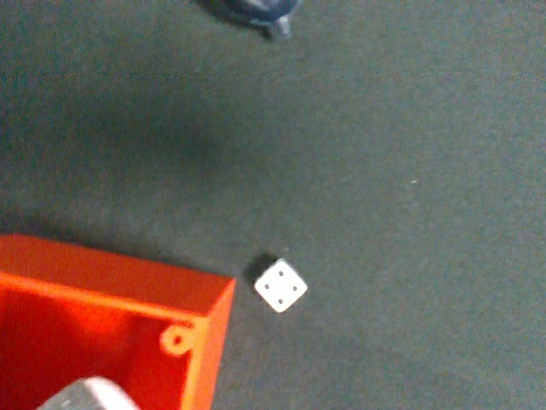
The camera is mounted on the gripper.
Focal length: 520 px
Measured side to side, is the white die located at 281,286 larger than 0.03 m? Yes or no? No
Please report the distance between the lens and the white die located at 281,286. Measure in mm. Roughly 217 mm from the viewpoint.
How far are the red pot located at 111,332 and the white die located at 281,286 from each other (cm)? About 8.1 cm, straight-line.
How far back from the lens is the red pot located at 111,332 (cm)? It's roughly 23.3 cm from the lens.
